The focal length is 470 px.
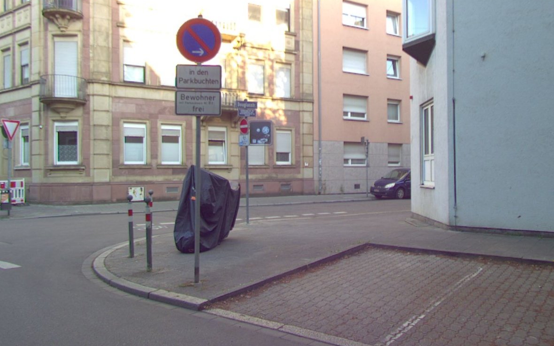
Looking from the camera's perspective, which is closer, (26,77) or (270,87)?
(26,77)

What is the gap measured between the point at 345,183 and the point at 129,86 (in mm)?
12975

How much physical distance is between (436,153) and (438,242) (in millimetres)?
3498

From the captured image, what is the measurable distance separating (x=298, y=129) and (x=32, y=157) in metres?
12.9

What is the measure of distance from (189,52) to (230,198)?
3.84 meters

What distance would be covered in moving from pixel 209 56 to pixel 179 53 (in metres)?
0.42

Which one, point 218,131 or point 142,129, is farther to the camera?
point 218,131

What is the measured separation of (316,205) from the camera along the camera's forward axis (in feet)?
70.4

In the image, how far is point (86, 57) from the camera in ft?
66.1

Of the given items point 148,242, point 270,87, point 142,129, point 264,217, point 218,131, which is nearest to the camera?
point 148,242

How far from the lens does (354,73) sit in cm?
2774

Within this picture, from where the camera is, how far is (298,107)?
25678 mm

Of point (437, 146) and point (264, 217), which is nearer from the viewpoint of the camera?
point (437, 146)

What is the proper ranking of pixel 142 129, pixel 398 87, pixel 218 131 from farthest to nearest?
pixel 398 87
pixel 218 131
pixel 142 129

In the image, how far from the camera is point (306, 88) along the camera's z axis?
2572 cm

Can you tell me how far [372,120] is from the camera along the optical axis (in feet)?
92.5

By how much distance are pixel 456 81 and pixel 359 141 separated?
705 inches

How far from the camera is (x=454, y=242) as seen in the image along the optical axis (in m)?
8.42

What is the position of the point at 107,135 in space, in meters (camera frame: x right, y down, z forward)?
(-7.27, -1.55, 20.42)

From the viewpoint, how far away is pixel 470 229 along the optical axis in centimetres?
965

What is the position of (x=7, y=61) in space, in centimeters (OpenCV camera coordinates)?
(-1276, -516, 2259)

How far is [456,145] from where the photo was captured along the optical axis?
975 cm

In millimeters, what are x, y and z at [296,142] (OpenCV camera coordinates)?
(1072, -1628, 25560)
